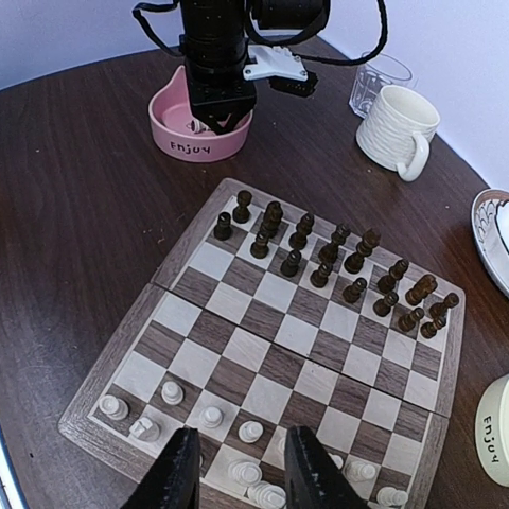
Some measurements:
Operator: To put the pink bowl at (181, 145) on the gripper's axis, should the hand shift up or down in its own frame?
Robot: Up.
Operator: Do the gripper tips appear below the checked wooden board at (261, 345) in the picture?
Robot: Yes.
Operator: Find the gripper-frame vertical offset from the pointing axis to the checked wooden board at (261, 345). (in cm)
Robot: 9.1 centimeters down.
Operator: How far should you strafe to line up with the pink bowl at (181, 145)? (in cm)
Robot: 6.5 centimeters left.
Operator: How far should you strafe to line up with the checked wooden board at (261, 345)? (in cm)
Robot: 1.6 centimeters right.
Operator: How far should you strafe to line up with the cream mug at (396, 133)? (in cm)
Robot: 19.8 centimeters right.
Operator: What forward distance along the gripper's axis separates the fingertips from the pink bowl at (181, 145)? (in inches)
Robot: Approximately 13.4 inches.
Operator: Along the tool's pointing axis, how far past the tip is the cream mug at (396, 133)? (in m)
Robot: Approximately 0.374 meters.
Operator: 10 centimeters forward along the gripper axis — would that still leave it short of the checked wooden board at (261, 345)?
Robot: Yes.
